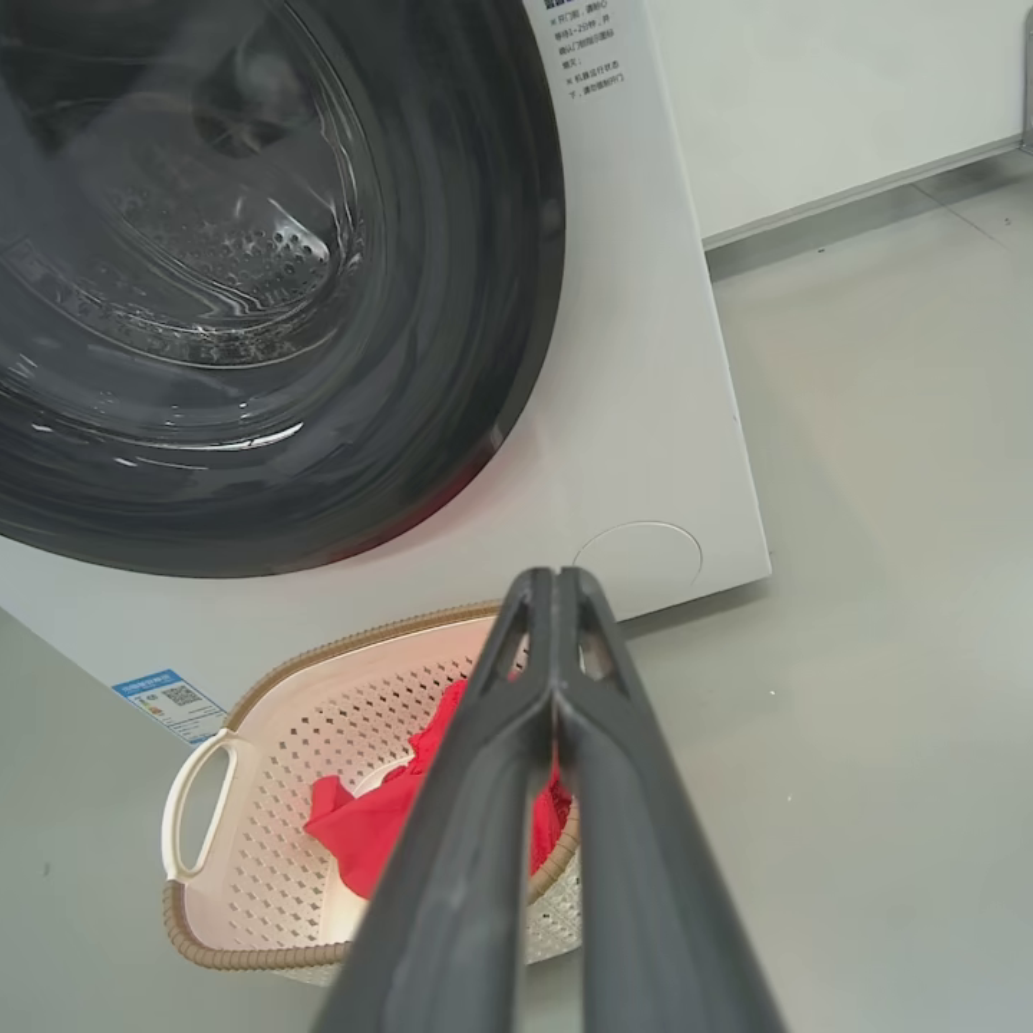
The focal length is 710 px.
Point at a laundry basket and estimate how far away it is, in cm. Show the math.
Pixel: (260, 908)
Edges: (215, 967), (364, 633)
Apparent span = sqrt((364 - 215)^2 + (967 - 633)^2) = 366 px
Real span ≈ 23.8 cm
Depth = focal length * real span / apparent span = 710 * 23.8 / 366 = 46.2 cm
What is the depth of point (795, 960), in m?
0.451
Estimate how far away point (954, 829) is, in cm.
47.5
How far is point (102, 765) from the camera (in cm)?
84.8
